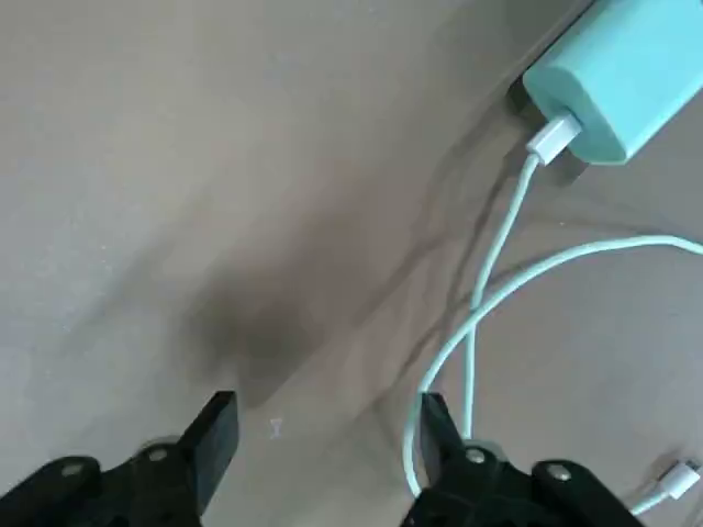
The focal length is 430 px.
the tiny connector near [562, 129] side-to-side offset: Right 7.8 centimetres.
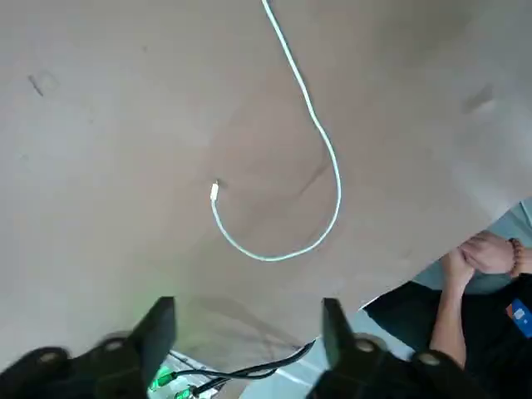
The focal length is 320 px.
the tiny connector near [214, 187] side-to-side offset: Left 5.9 centimetres.
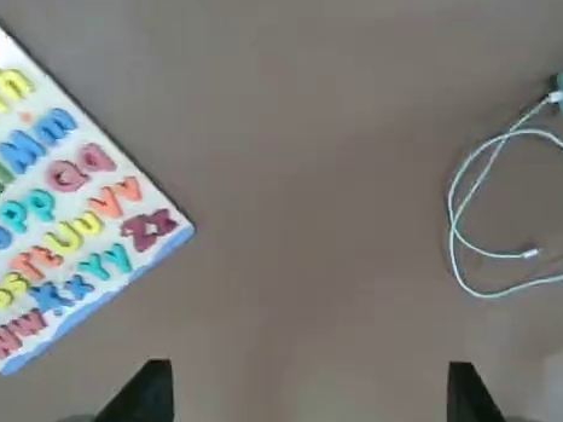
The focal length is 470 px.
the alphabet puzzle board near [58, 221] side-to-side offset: Left 29.3 centimetres.
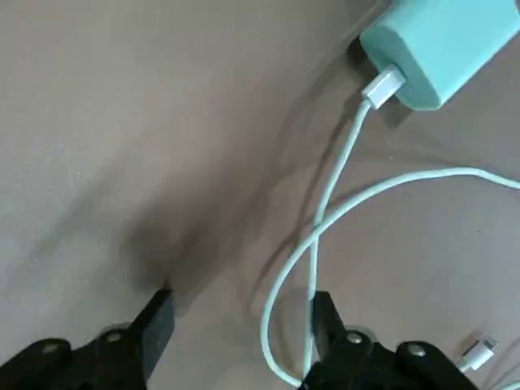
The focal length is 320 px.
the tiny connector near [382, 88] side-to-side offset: Right 5.8 centimetres.
